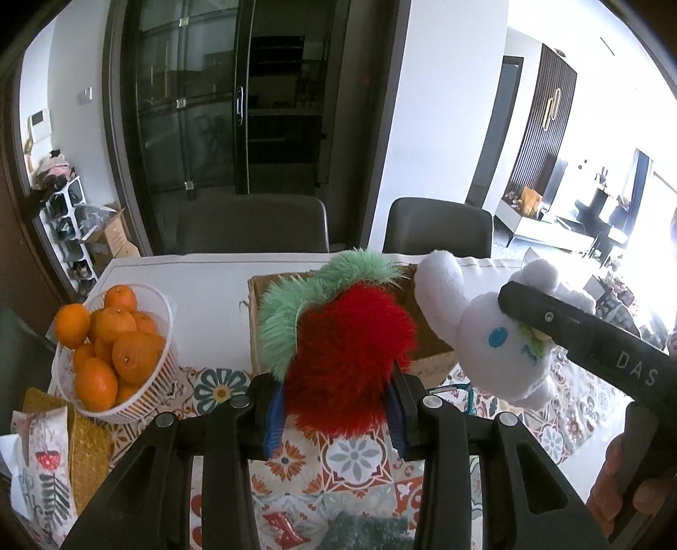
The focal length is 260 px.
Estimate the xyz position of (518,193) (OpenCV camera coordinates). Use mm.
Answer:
(1991, -1029, 2173)

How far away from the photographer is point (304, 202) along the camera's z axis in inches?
22.29

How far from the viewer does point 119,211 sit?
1132mm

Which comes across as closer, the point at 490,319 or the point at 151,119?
the point at 490,319

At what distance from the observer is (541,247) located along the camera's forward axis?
2288 mm

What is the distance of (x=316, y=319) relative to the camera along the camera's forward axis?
0.323ft

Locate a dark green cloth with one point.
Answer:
(368,531)

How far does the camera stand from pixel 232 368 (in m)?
0.373

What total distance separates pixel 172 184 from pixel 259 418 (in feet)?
5.443

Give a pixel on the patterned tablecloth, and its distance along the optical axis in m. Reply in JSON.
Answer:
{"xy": [351, 460], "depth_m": 0.292}

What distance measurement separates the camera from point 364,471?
281 mm

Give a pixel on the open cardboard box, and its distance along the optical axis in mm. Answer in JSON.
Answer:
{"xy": [427, 339], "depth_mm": 349}

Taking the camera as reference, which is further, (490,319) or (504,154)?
(504,154)

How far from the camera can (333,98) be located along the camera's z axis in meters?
1.171

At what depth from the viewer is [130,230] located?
1.269m

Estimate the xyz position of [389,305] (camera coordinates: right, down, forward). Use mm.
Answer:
(23, 8, 108)

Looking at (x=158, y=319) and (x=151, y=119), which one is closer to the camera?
(x=158, y=319)

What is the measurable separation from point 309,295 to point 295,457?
293mm

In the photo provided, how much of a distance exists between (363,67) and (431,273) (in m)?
1.490

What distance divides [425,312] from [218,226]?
540 millimetres

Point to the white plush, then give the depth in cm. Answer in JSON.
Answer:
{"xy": [495, 342], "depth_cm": 12.0}
